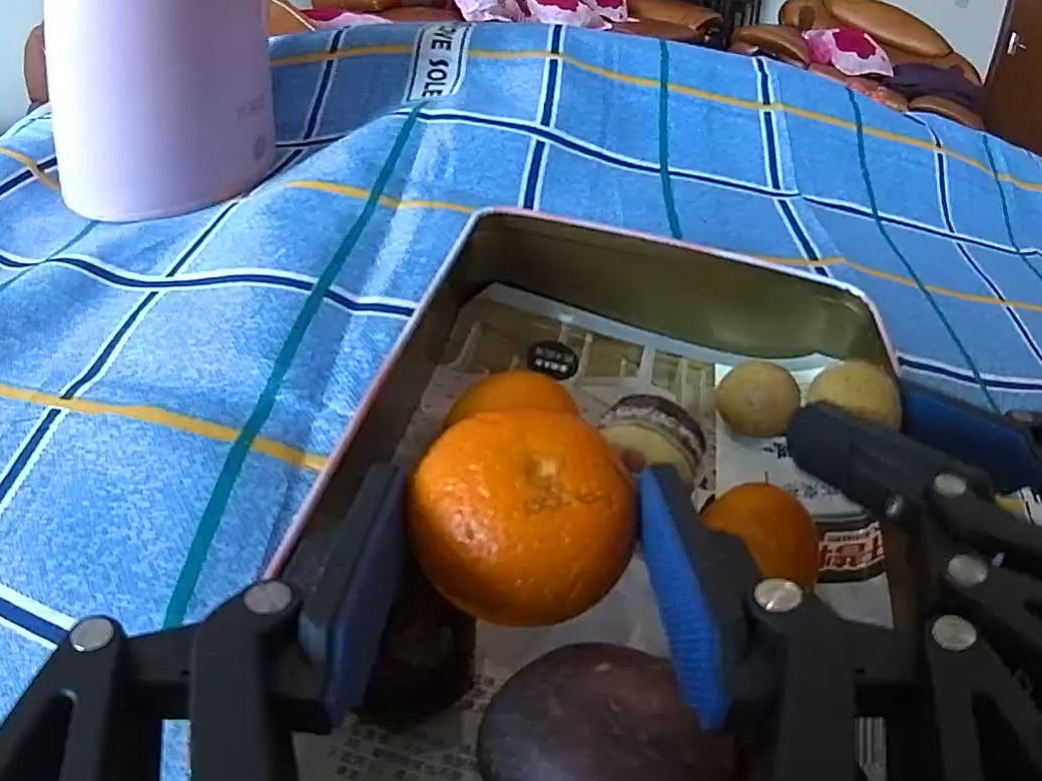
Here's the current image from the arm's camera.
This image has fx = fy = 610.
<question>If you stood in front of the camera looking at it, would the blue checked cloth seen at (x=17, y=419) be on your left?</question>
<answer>no</answer>
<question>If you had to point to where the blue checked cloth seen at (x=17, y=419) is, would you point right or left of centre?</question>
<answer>left</answer>
